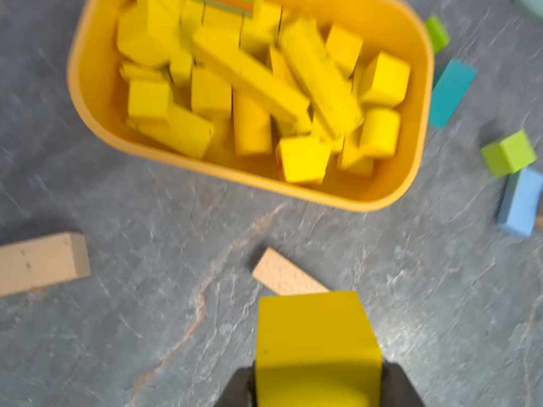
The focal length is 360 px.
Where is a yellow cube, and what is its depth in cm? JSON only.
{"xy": [211, 91], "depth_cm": 27.5}
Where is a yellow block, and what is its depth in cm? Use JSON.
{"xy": [319, 353], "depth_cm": 8.1}
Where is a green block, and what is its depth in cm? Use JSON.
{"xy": [508, 154], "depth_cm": 33.4}
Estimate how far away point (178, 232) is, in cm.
28.8
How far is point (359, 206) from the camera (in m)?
0.255
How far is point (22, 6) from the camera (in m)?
0.284
